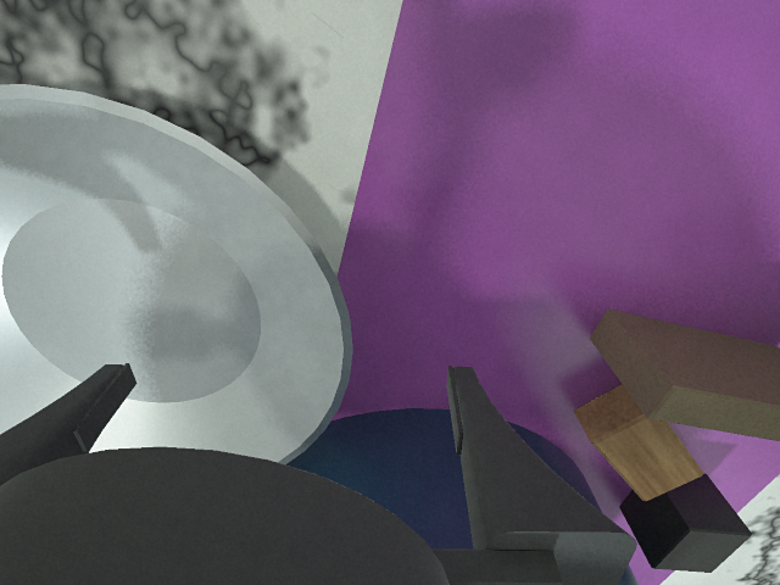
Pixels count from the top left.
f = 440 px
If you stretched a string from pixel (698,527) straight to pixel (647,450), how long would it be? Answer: around 5 cm
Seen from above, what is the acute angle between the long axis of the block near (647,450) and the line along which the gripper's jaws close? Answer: around 50 degrees
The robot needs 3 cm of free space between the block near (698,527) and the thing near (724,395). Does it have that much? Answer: yep
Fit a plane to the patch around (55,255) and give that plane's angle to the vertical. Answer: around 90 degrees
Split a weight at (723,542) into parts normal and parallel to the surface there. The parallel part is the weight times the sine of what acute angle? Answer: around 0 degrees
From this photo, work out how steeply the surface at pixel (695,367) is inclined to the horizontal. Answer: around 90 degrees
